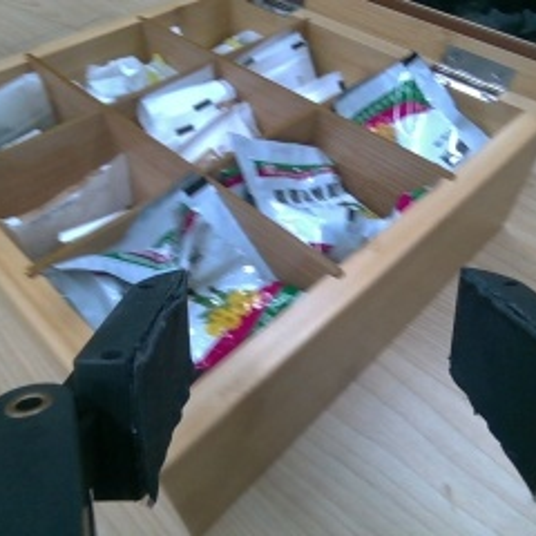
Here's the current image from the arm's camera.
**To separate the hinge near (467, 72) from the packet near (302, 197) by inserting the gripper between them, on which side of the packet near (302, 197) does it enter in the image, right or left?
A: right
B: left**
A

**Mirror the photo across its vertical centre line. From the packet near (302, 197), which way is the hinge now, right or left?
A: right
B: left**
B

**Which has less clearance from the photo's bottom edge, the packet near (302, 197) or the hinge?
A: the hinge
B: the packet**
B

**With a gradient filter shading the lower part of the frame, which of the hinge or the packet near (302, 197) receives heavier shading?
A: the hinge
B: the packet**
B

